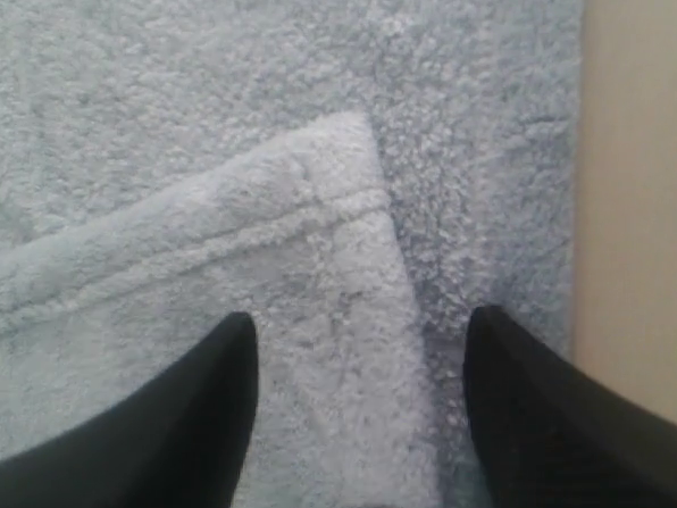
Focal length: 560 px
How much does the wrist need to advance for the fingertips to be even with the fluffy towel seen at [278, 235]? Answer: 1.8 centimetres
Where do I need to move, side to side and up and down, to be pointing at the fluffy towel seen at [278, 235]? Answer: 2.1 centimetres to the left; 2.5 centimetres up
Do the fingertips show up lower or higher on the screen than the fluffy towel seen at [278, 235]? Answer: lower
